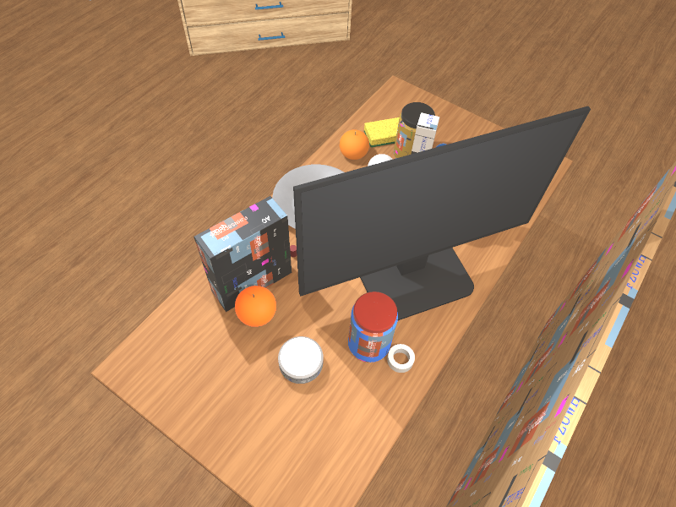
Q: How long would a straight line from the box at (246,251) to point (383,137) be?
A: About 53.8 cm.
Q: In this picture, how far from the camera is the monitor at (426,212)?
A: It's 96.5 cm away.
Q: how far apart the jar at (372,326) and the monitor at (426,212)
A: That's roughly 22.3 cm.
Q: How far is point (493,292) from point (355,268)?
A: Looks like 107.4 cm.
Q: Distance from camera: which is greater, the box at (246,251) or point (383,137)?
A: It's point (383,137).
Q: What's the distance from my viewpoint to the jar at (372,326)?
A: It's about 94.5 cm away.
